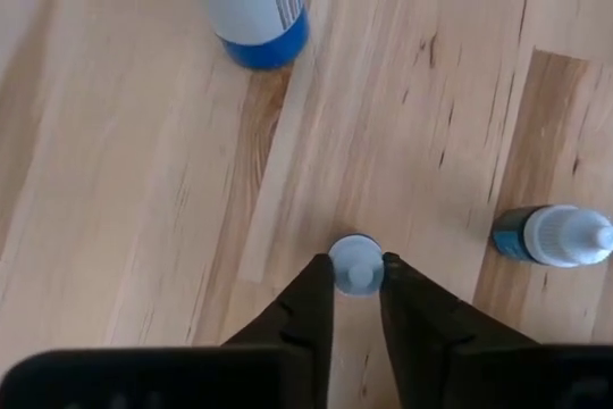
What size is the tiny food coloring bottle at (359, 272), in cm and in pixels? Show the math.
Actual span ≈ 1.6 cm
Endpoints: (351, 235), (364, 295)
Span in pixels = √((364 - 351)² + (295 - 235)²) = 61 px
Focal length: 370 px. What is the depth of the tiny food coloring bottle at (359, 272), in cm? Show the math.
Distance = focal length · actual span / span in pixels = 370 · 1.6 / 61 = 9.7 cm
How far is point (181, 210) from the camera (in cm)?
14.1
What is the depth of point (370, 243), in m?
0.098
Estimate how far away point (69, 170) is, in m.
0.144
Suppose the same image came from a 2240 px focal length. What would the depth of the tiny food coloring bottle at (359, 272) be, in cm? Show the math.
Distance = focal length · actual span / span in pixels = 2240 · 1.6 / 61 = 58.8 cm
